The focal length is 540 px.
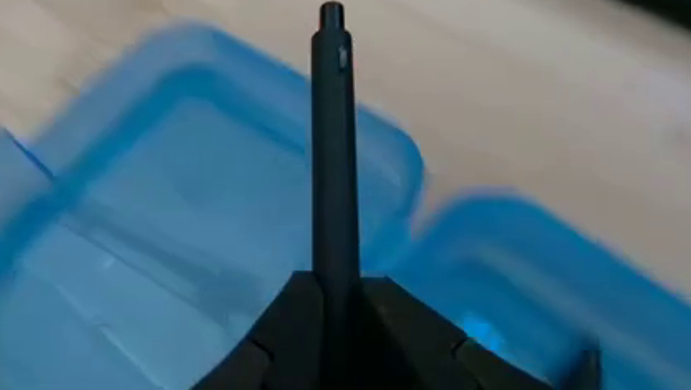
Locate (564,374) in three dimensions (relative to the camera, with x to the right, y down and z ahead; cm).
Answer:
(7.6, 6.3, 19.9)

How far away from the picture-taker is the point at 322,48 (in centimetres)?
13.2

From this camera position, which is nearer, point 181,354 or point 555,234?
point 181,354

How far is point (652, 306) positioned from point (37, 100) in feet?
0.869

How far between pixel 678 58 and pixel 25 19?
30.6cm

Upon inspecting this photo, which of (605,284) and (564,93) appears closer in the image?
(605,284)

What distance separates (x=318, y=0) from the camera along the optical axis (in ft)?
0.859

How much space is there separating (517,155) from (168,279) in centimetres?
15.2

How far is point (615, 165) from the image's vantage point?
0.237 metres

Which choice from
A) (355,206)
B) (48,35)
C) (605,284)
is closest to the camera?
(355,206)

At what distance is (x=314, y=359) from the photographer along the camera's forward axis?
0.226ft

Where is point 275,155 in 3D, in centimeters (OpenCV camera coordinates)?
(-3.0, -1.7, 22.4)

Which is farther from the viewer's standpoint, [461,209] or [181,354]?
[461,209]

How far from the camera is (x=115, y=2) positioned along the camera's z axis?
0.253 metres

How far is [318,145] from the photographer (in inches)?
4.99

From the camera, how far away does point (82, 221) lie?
207mm

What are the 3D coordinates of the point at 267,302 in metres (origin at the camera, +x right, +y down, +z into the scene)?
(-0.030, 0.040, 0.200)

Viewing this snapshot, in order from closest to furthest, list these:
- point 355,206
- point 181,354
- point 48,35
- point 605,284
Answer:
point 355,206 → point 181,354 → point 605,284 → point 48,35

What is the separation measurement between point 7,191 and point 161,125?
0.068 metres

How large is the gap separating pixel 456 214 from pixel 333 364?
0.416 feet

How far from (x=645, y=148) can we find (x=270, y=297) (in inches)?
6.64

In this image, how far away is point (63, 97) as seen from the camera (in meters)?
0.230

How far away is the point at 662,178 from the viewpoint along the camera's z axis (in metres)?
0.236
